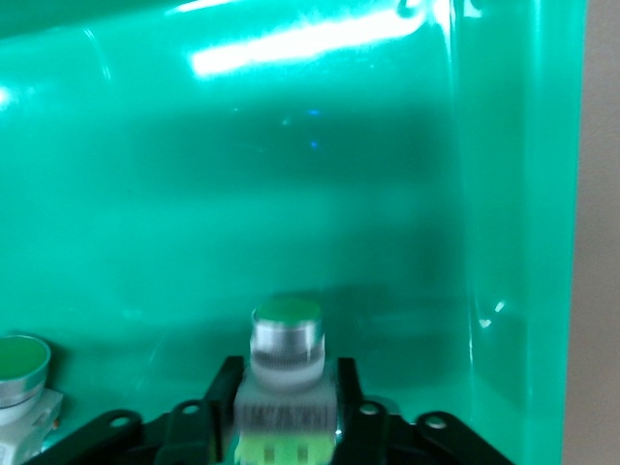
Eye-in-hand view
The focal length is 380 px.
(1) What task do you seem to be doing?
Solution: Picking up a push-button switch
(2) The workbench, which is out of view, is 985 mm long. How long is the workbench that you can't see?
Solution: The workbench is 985 mm long.
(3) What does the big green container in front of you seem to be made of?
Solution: It seems to be made of shiny plastic.
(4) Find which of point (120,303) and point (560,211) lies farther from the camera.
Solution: point (120,303)
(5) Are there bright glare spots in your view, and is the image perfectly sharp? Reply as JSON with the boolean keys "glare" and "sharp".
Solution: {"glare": true, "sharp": false}
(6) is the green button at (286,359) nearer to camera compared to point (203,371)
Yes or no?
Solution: yes
